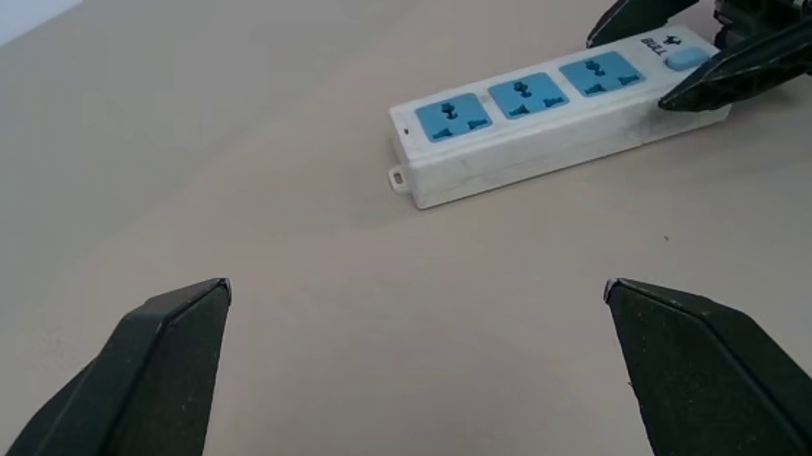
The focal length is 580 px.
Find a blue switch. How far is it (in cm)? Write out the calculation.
Location: (688, 58)
Opposite edges: (667, 64), (708, 52)
Span in the image = sqrt((708 - 667)^2 + (64 - 52)^2) = 43 px
Real span: about 2.2 cm
Depth = focal length * real span / span in the image = 580 * 2.2 / 43 = 29.7 cm
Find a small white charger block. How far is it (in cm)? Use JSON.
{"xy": [527, 123], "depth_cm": 28.5}
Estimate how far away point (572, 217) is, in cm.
27.8
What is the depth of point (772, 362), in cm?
6.8
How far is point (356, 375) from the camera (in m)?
0.243
